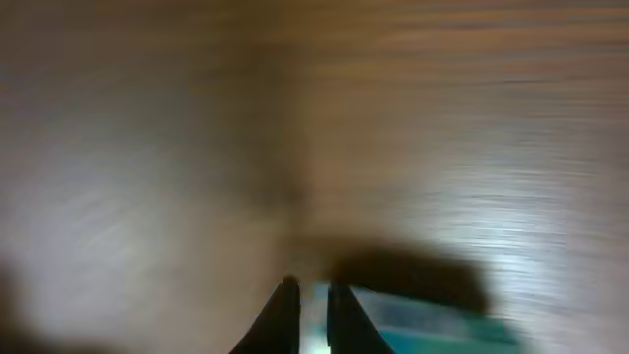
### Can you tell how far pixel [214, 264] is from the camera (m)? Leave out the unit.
0.126

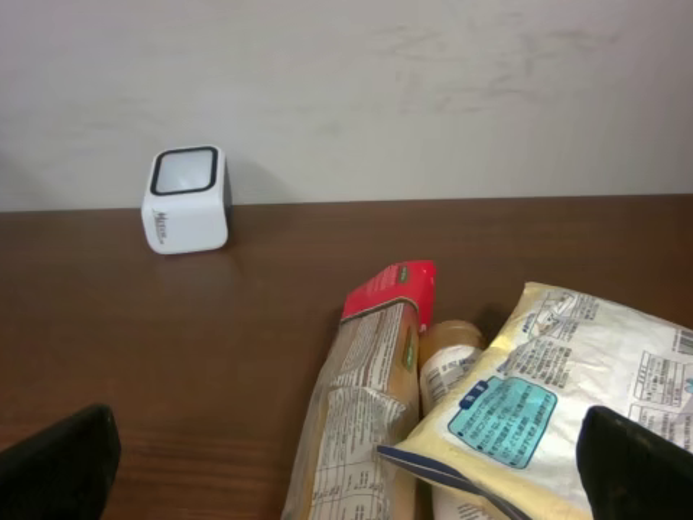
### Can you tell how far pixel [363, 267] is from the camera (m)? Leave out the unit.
0.482

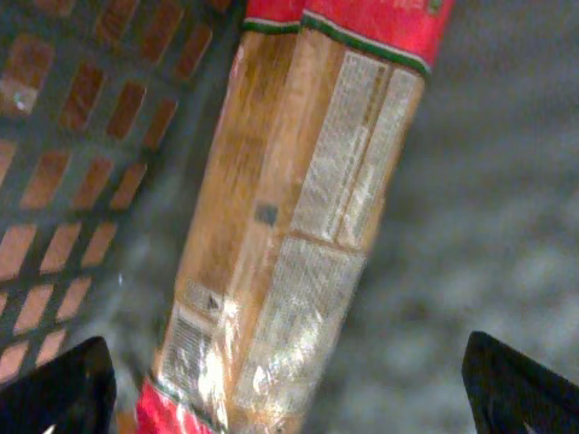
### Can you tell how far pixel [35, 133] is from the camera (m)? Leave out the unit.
0.141

